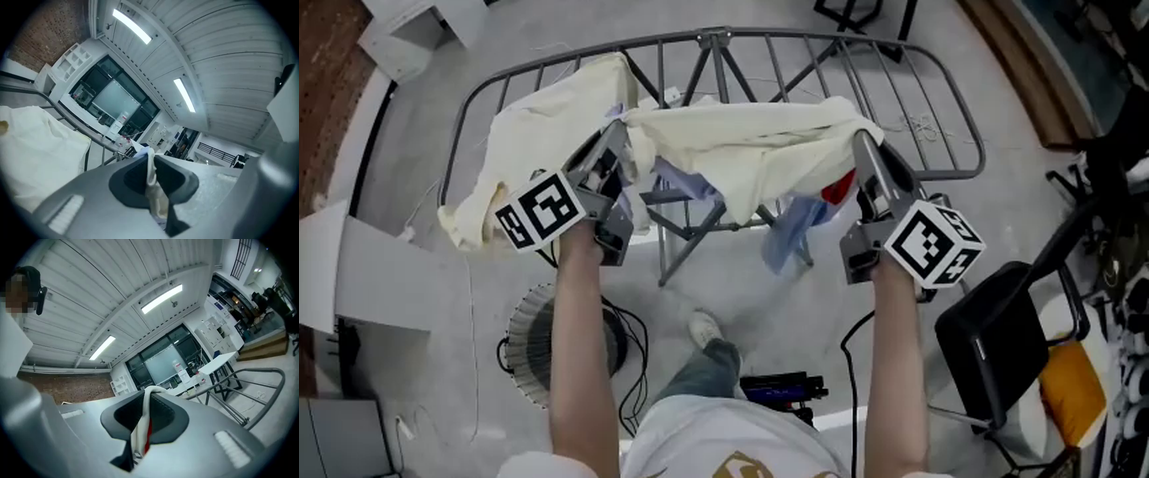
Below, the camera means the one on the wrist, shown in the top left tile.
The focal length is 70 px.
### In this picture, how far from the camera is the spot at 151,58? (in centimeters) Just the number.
159.8

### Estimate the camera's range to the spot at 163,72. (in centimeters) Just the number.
185.3

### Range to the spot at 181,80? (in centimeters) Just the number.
136.5

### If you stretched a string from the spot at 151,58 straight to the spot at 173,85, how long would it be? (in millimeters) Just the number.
1064

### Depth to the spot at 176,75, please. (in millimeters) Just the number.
1690

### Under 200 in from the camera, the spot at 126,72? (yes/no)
yes

